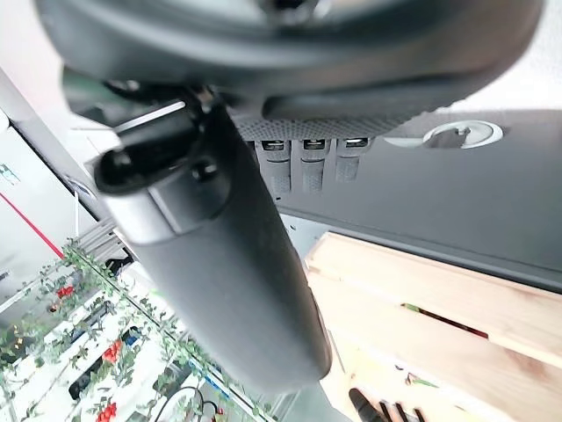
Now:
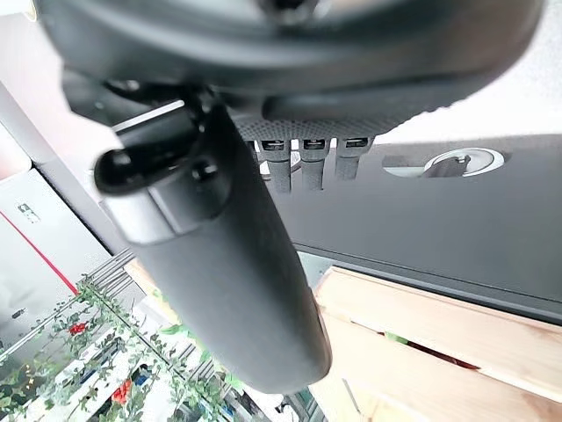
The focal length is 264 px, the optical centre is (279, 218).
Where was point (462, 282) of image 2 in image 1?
[454, 249]
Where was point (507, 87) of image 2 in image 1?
hidden
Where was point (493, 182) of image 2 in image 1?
[492, 155]
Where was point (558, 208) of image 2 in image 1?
[551, 182]
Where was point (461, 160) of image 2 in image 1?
[461, 132]
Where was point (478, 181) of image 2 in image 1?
[477, 154]
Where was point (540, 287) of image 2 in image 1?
[528, 255]
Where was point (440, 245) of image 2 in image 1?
[436, 214]
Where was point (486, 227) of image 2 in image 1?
[481, 198]
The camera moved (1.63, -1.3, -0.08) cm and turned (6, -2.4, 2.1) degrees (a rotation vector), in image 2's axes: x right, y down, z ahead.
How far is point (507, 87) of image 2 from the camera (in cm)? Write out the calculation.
Same point in image 1: hidden, so can't triangulate
Depth by eye ~ 47.0 cm
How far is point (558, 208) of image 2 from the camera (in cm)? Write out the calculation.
Same point in image 1: (551, 182)
Lens distortion: small
Corrected for the turn = (551, 182) rotated by (-6, 2.4, -2.1) degrees = (571, 198)
Parallax in x = 571 - 558 = 13 px
Pixels from centre = 571 - 279 = 292 px
Depth = (focal length * move right - pixels from centre * move ahead) / parallax = (264 * 1.63 - 292 * (-0.08)) / 13 = (430.32 - (-23.36)) / 13 = 453.68 / 13 = 34.9 cm
